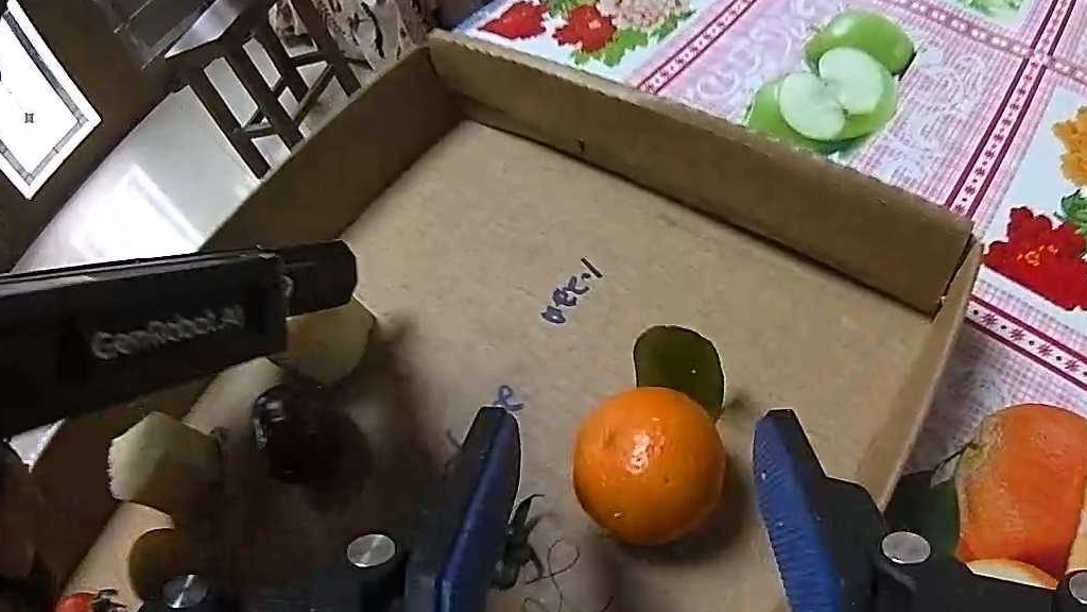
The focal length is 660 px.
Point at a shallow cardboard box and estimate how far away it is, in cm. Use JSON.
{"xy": [487, 174], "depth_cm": 22.9}
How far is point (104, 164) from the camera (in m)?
2.15
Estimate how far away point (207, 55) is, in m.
1.28
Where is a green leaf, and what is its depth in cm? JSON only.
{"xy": [670, 357], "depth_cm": 14.5}
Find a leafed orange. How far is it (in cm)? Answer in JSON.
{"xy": [646, 453], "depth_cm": 12.8}
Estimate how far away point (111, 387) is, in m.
0.07
